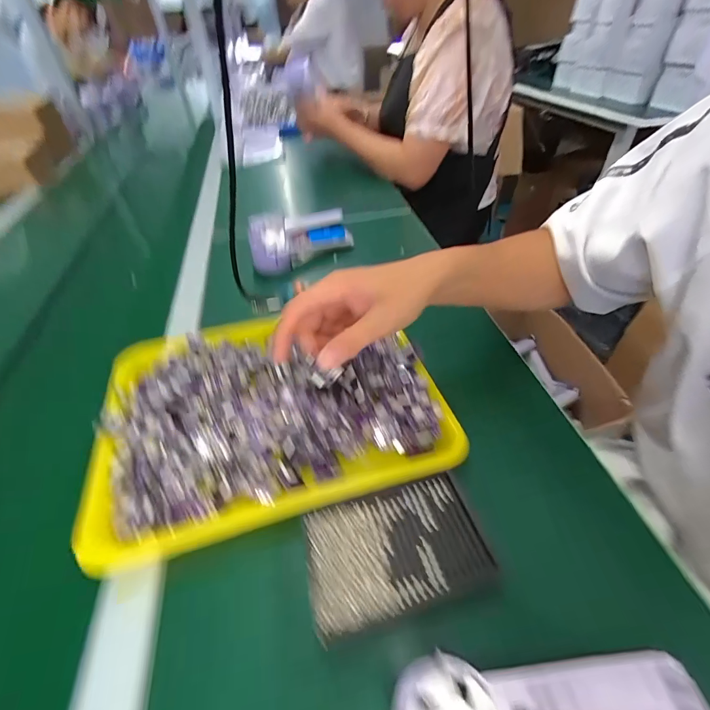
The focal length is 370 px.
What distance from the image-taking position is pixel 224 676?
0.402 metres

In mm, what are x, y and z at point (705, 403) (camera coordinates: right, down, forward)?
(274, 38, 290)

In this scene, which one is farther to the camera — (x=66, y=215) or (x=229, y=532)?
(x=66, y=215)

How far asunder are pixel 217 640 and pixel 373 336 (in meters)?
0.398

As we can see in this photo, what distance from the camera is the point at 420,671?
0.224 m

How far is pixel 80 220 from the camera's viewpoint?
1254 mm

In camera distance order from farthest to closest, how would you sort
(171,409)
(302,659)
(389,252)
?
(389,252) → (302,659) → (171,409)

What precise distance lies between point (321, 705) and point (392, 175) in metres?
0.920

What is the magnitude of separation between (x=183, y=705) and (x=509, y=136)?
1.783 meters

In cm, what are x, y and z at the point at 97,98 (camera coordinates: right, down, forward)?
(-113.4, -113.1, 163.4)

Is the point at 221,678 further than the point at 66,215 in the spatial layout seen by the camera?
No

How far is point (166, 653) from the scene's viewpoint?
0.401 m

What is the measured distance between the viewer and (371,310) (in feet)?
0.987

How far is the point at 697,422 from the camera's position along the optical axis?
293 millimetres

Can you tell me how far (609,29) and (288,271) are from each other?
1351 mm

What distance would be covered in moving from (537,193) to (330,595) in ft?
6.710

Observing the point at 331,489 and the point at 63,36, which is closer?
the point at 331,489

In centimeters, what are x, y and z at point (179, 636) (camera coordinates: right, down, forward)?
(-19.6, 31.5, 41.4)

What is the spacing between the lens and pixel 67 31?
1.849 m

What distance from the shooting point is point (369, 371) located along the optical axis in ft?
1.319

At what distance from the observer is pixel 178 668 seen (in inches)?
15.58

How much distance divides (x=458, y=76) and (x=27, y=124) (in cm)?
118.9

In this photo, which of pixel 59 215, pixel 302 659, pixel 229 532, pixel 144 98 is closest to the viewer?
pixel 229 532
